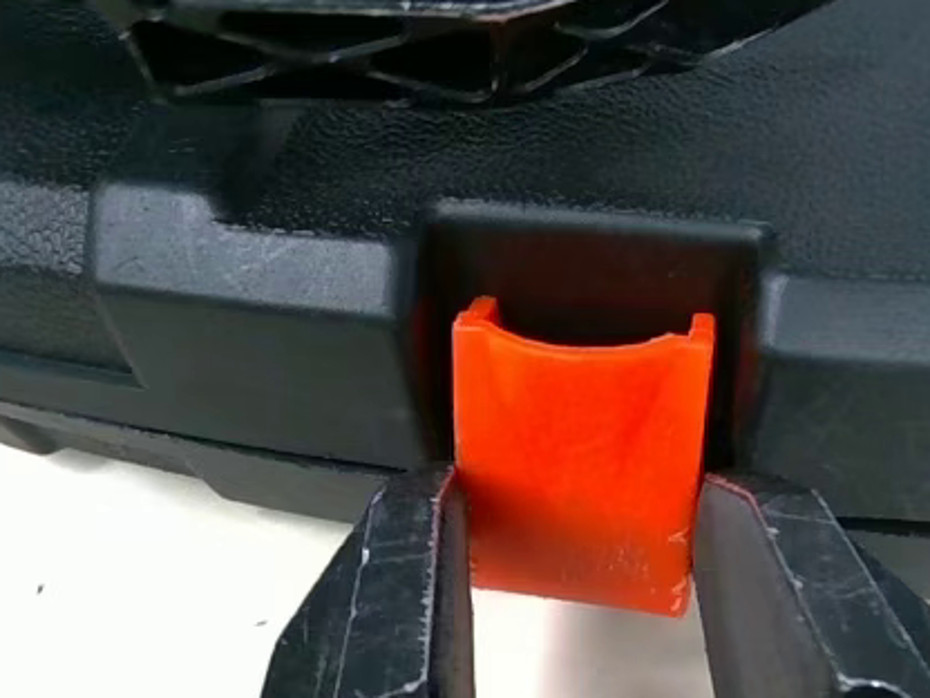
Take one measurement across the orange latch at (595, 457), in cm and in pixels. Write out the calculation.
Physical size ≈ 2.9 cm
Endpoints: (457, 447), (700, 465)
Size in pixels = √((700 − 457)² + (465 − 447)²) = 244 px
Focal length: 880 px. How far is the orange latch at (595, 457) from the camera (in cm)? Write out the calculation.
Depth = focal length × physical size / size in pixels = 880 × 2.9 / 244 = 10.5 cm
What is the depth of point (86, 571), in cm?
14.6
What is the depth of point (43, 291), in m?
0.106
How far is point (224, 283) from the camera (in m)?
0.096
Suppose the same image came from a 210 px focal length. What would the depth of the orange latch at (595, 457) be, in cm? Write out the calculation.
Depth = focal length × physical size / size in pixels = 210 × 2.9 / 244 = 2.5 cm
